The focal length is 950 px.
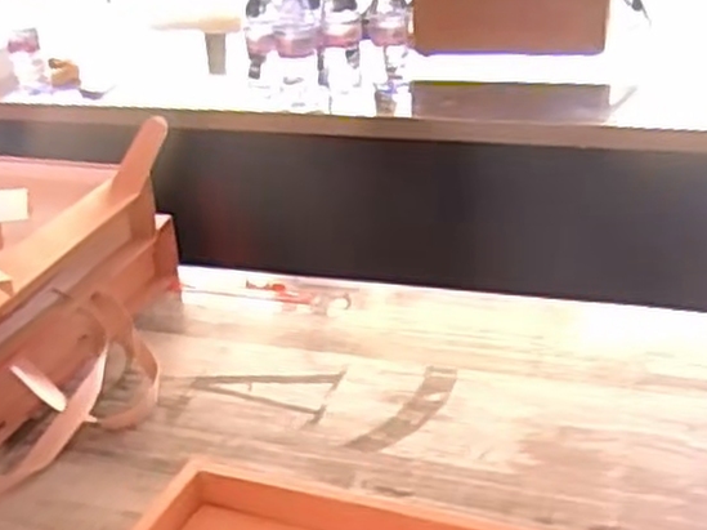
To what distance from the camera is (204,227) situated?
2.251 metres

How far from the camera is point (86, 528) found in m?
0.706

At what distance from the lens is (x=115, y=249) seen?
1.003 m

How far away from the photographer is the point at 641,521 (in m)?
0.687

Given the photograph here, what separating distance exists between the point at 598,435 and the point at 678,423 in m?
0.064

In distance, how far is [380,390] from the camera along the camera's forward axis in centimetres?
85.6

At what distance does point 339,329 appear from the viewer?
0.972 meters

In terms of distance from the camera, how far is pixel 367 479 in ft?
2.444

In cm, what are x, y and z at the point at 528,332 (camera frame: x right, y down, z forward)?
(16.7, 6.4, 92.9)

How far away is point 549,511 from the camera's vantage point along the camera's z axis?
0.698 metres

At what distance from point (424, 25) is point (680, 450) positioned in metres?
1.013

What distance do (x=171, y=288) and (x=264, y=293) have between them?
10.8 cm

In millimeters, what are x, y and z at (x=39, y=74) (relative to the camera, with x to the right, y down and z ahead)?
(-508, -308, 1503)

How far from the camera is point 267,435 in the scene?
0.804 metres

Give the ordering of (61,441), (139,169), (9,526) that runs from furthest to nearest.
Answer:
(139,169) > (61,441) > (9,526)

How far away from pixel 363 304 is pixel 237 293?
0.518 feet

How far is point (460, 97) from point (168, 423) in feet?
2.592

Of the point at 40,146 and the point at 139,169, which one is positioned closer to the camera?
the point at 139,169

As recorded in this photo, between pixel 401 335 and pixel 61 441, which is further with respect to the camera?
pixel 401 335

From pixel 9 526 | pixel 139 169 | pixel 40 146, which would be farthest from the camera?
pixel 40 146

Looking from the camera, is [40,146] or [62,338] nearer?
[62,338]

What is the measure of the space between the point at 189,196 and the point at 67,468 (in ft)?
5.003

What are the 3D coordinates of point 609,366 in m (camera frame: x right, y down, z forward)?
(0.228, 0.090, 0.868)
